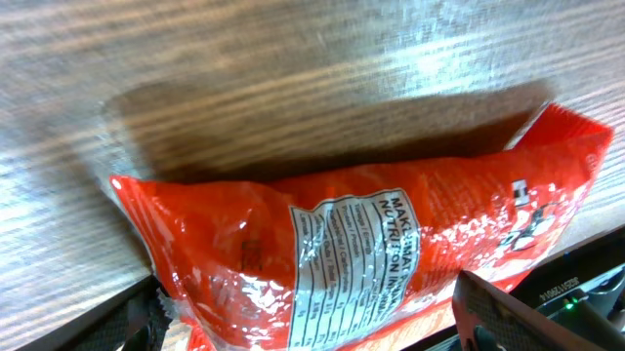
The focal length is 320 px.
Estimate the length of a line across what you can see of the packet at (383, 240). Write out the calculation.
True size ≈ 12.3 cm
Opposite edges: (158, 277), (575, 210)
Size in the image = √((575 - 158)² + (277 - 210)²) = 422 px
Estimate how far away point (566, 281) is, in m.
0.287
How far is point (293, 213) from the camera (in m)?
0.071
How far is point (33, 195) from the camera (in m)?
0.063
